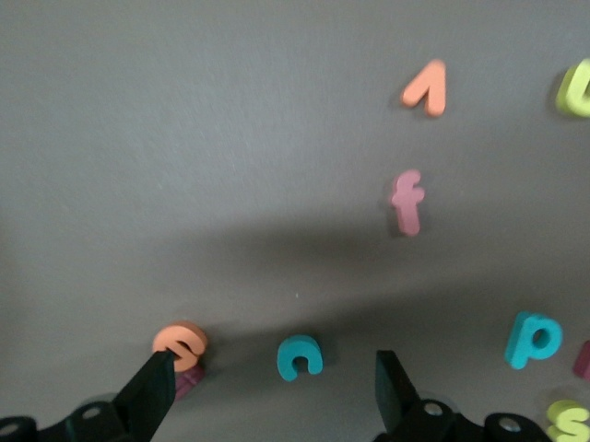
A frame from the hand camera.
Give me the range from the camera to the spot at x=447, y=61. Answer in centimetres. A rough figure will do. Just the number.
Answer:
18
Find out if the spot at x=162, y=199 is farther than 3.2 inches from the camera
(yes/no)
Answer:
Yes.
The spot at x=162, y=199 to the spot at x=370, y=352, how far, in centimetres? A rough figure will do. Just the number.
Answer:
14
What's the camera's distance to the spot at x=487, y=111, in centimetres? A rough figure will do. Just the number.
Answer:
19
